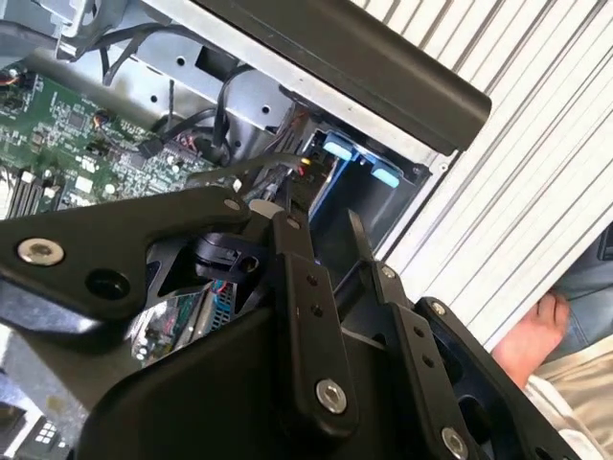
The depth at the surface at (x=77, y=173) is 34.3 cm.
The z-distance from the camera to the surface at (x=176, y=271) is 9.9 cm.
Measured from the camera, the closer of the surface at (x=78, y=240) and the surface at (x=600, y=265) is the surface at (x=78, y=240).
The depth of the surface at (x=121, y=183) is 35.0 cm.
